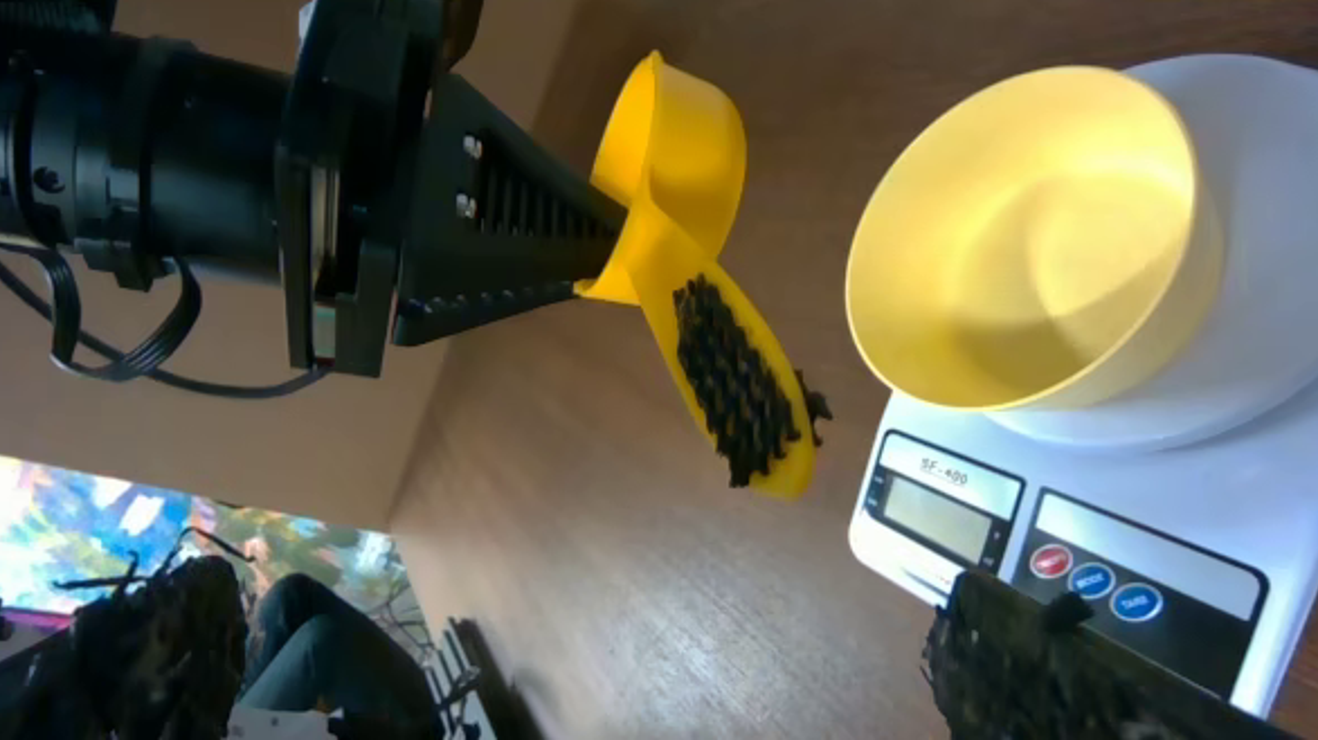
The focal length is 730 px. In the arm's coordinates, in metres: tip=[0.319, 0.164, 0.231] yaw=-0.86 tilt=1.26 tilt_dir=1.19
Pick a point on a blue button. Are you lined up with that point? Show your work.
Blue button: pixel (1136, 603)
Where the gripper would land if lowered straight down: (1301, 721)
Gap right in the picture ≈ -0.021 m
Gap up in the picture ≈ 0.034 m
Picture right, in the arm's axes = (cos(yaw), sin(yaw)) = (cos(-0.86), sin(-0.86)) = (0.652, -0.758)
Picture up, in the arm's axes = (-sin(yaw), cos(yaw)) = (0.758, 0.652)
Move = gap right · picture right + gap up · picture up = -0.021 · (0.652, -0.758) + 0.034 · (0.758, 0.652) = (0.012, 0.038) m
Target = tip + move = (0.319, 0.164) + (0.012, 0.038) = (0.331, 0.202) m
Length of the move = √(0.012² + 0.038²) = 0.040 m
Lined up (within 0.02 m)? 0.040 ≥ 0.02, so no
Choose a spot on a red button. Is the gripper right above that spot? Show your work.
Red button: pixel (1051, 558)
Where the gripper would land if lowered straight down: (1301, 721)
Gap right in the picture ≈ -0.042 m
Gap up in the picture ≈ 0.054 m
Picture right, in the arm's axes = (cos(yaw), sin(yaw)) = (cos(-0.86), sin(-0.86)) = (0.652, -0.758)
Picture up, in the arm's axes = (-sin(yaw), cos(yaw)) = (0.758, 0.652)
Move = gap right · picture right + gap up · picture up = -0.042 · (0.652, -0.758) + 0.054 · (0.758, 0.652) = (0.014, 0.067) m
Target = tip + move = (0.319, 0.164) + (0.014, 0.067) = (0.333, 0.231) m
Length of the move = √(0.014² + 0.067²) = 0.068 m
Lined up (within 0.02 m)? 0.068 ≥ 0.02, so no
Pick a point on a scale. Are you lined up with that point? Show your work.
Scale: pixel (1136, 502)
Where the gripper would land if lowered straight down: (1301, 721)
Gap right in the picture ≈ -0.008 m
Gap up in the picture ≈ 0.062 m
Picture right, in the arm's axes = (cos(yaw), sin(yaw)) = (cos(-0.86), sin(-0.86)) = (0.652, -0.758)
Picture up, in the arm's axes = (-sin(yaw), cos(yaw)) = (0.758, 0.652)
Move = gap right · picture right + gap up · picture up = -0.008 · (0.652, -0.758) + 0.062 · (0.758, 0.652) = (0.042, 0.046) m
Target = tip + move = (0.319, 0.164) + (0.042, 0.046) = (0.361, 0.210) m
Length of the move = √(0.042² + 0.046²) = 0.062 m
Lined up (within 0.02 m)? 0.062 ≥ 0.02, so no
